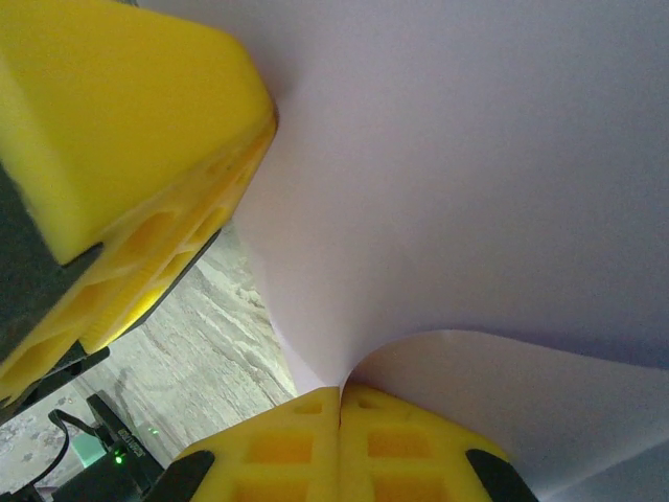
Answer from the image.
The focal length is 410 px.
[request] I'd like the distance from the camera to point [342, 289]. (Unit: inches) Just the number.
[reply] 3.3
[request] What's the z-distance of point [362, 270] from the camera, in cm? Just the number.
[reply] 7.9
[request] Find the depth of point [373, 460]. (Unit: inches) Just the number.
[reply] 2.4
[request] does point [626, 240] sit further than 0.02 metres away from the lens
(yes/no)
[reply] Yes
